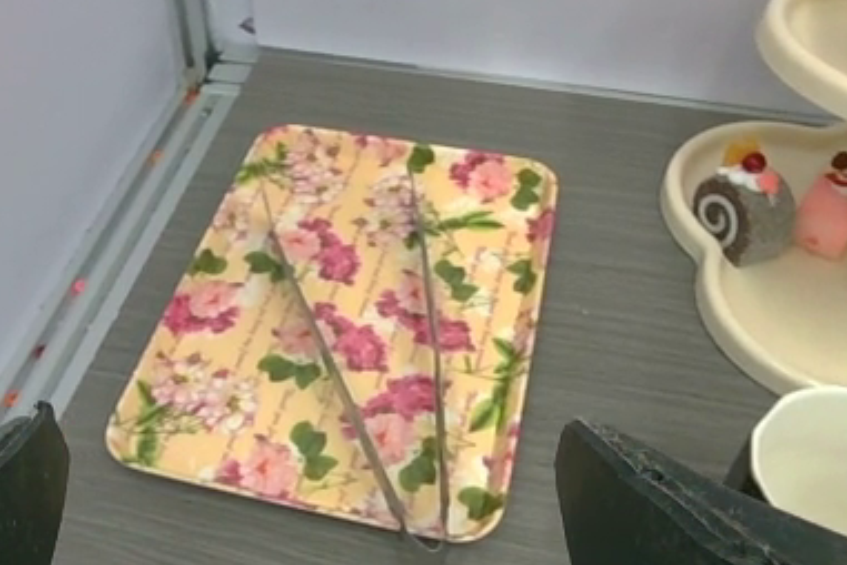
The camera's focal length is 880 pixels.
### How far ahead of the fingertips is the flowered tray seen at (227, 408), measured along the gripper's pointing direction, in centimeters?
Moving straight along its axis, the tool tip reaches the level of the flowered tray seen at (227, 408) after 20.0 cm.

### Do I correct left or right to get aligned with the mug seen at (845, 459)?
The lateral correction needed for the mug seen at (845, 459) is to the right.

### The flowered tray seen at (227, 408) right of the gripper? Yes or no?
No.

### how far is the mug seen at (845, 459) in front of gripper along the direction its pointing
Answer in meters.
Ignoring sideways offset, the mug seen at (845, 459) is ahead of the fingertips along the approach axis by 0.105 m.

